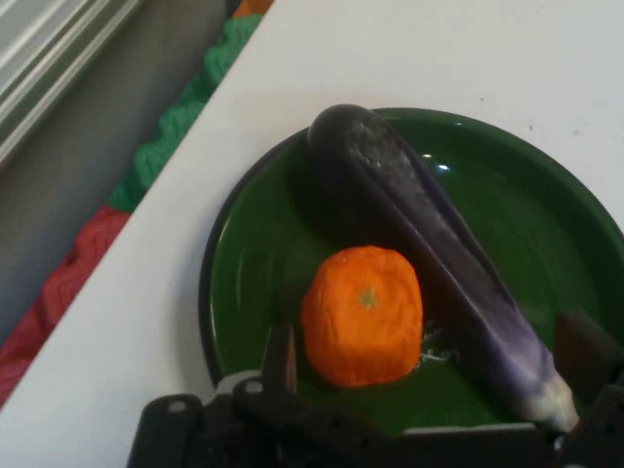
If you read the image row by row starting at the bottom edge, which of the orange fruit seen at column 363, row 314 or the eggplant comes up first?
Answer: the orange fruit
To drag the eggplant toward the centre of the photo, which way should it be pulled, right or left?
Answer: left
